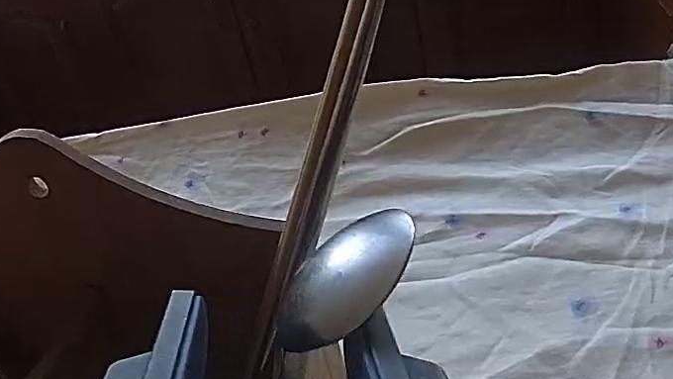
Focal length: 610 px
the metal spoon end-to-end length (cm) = 4
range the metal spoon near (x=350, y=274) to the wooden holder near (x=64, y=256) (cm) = 10
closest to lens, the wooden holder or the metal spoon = metal spoon
